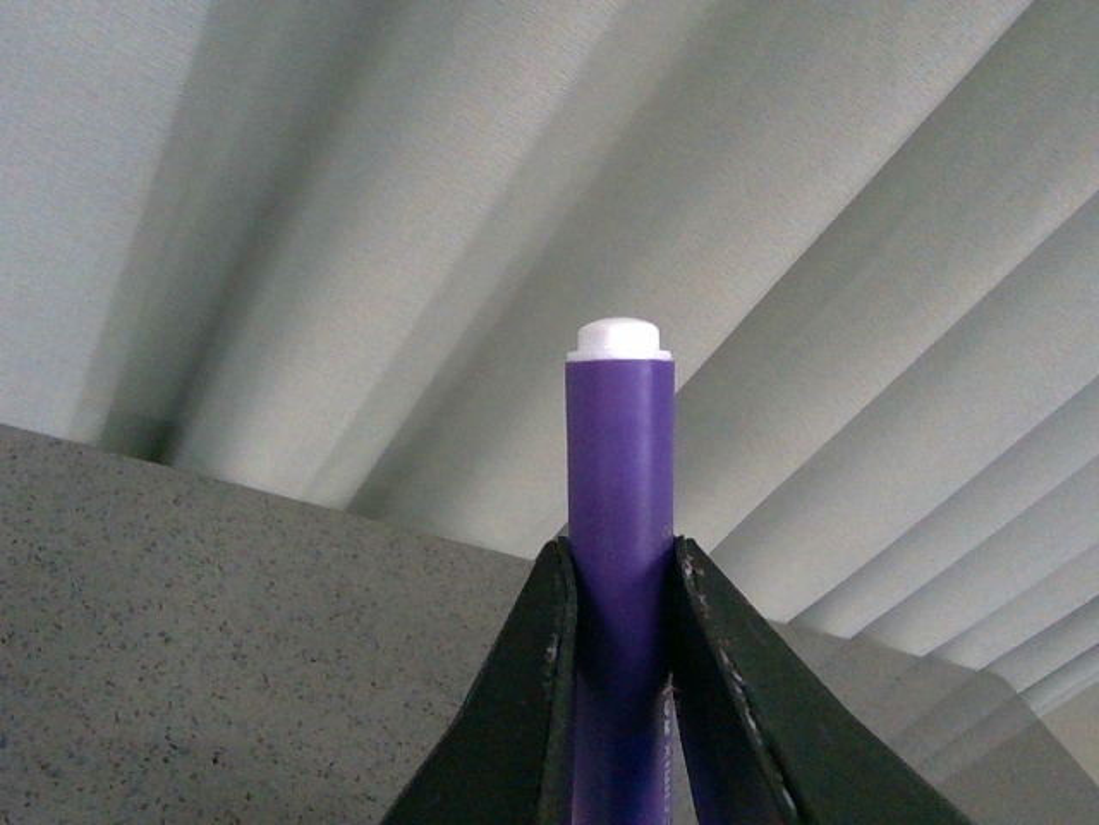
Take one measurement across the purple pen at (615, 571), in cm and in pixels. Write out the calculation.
Physical size ≈ 1.2 cm
Endpoints: (577, 571), (665, 571)
Size in the image = 665 − 577 = 88 px
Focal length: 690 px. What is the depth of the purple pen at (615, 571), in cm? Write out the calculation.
Depth = focal length × physical size ÷ size in the image = 690 × 1.2 ÷ 88 = 9.4 cm
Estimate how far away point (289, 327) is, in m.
0.334
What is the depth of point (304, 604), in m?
0.333
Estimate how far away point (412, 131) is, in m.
0.285
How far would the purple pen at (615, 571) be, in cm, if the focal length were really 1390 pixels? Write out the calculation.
Depth = focal length × physical size ÷ size in the image = 1390 × 1.2 ÷ 88 = 19.0 cm
